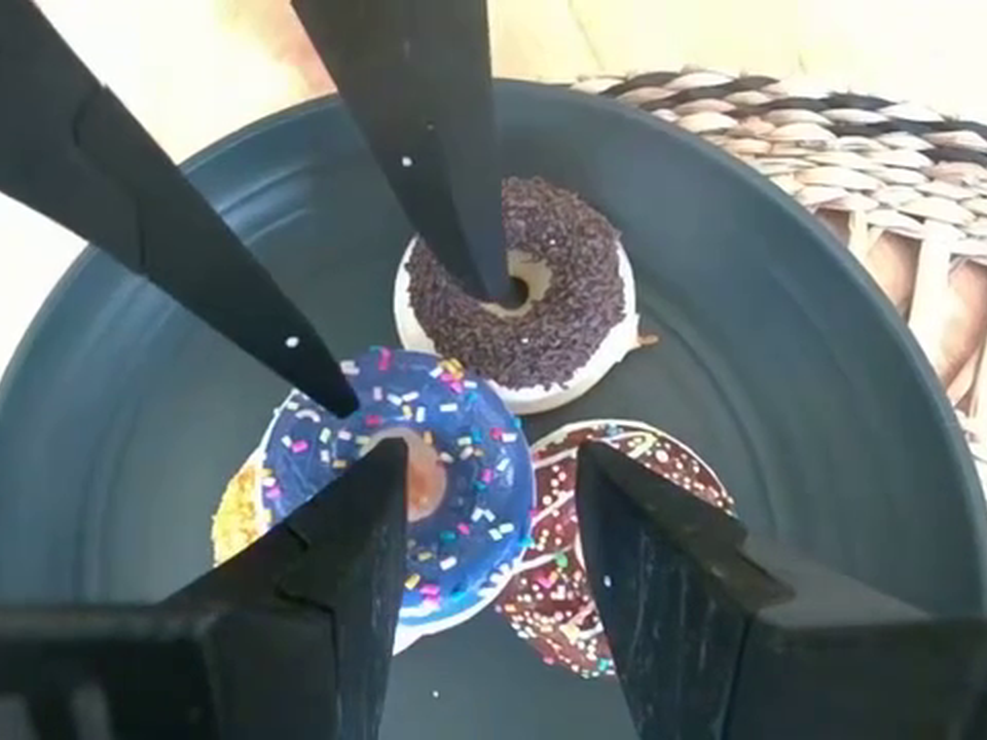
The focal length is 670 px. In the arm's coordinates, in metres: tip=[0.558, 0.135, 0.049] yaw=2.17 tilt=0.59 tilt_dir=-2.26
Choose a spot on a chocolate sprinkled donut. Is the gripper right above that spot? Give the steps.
Chocolate sprinkled donut: at (547, 607)
Where the gripper would land: (500, 480)
Offset right in the image ~ 0.006 m
Offset up in the image ~ -0.023 m
Image right, in the arm's axes = (cos(yaw), sin(yaw)) = (cos(2.17), sin(2.17)) = (-0.564, 0.826)
Image up, in the arm's axes = (-sin(yaw), cos(yaw)) = (-0.826, -0.564)
Move = offset right * image right + offset up * image up = 0.006 * (-0.564, 0.826) + (-0.023) * (-0.826, -0.564) = (0.016, 0.018) m
Target = tip + move = (0.558, 0.135) + (0.016, 0.018) = (0.574, 0.153) m
Distance to move = sqrt(0.016**2 + 0.018**2) = 0.024 m
Lined up (within 0.02 m)? 0.024 >= 0.02, so no
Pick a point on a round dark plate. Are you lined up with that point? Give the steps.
Round dark plate: at (786, 379)
Where the gripper would land: (500, 480)
Offset right in the image ~ 0.055 m
Offset up in the image ~ 0.020 m
Image right, in the arm's axes = (cos(yaw), sin(yaw)) = (cos(2.17), sin(2.17)) = (-0.564, 0.826)
Image up, in the arm's axes = (-sin(yaw), cos(yaw)) = (-0.826, -0.564)
Move = offset right * image right + offset up * image up = 0.055 * (-0.564, 0.826) + 0.020 * (-0.826, -0.564) = (-0.048, 0.034) m
Target = tip + move = (0.558, 0.135) + (-0.048, 0.034) = (0.510, 0.169) m
Distance to move = sqrt((-0.048)**2 + 0.034**2) = 0.059 m
Lined up (within 0.02 m)? 0.059 >= 0.02, so no
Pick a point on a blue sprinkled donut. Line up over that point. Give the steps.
Blue sprinkled donut: at (420, 393)
Where the gripper would land: (500, 480)
Offset right in the image ~ -0.014 m
Offset up in the image ~ 0.015 m
Image right, in the arm's axes = (cos(yaw), sin(yaw)) = (cos(2.17), sin(2.17)) = (-0.564, 0.826)
Image up, in the arm's axes = (-sin(yaw), cos(yaw)) = (-0.826, -0.564)
Move = offset right * image right + offset up * image up = -0.014 * (-0.564, 0.826) + 0.015 * (-0.826, -0.564) = (-0.004, -0.020) m
Target = tip + move = (0.558, 0.135) + (-0.004, -0.020) = (0.554, 0.115) m
Distance to move = sqrt((-0.004)**2 + (-0.020)**2) = 0.02040 m
Already lined up (within 0.02 m)? 0.02040 >= 0.02, so no
